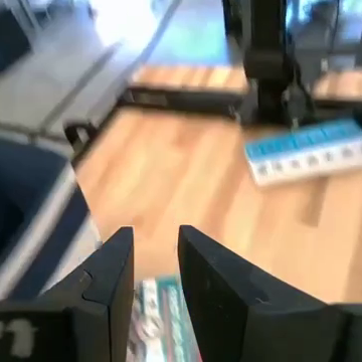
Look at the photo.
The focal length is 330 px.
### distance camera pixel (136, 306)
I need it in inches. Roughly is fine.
Approximately 18 inches.

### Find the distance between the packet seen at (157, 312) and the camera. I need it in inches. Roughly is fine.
17 inches.

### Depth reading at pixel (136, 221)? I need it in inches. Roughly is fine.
Approximately 24 inches.

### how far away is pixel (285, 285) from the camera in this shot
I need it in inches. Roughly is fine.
3 inches.

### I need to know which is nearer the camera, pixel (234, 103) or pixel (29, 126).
That would be pixel (234, 103).

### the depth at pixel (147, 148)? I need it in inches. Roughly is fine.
About 28 inches.

